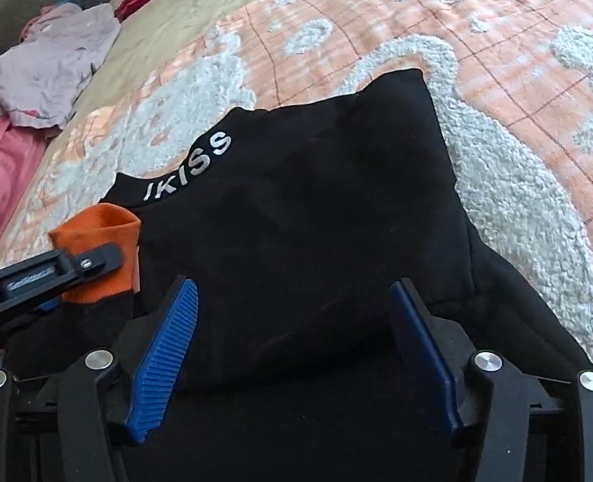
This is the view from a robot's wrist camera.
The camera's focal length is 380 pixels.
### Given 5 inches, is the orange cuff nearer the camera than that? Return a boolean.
false

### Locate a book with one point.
can't see any book

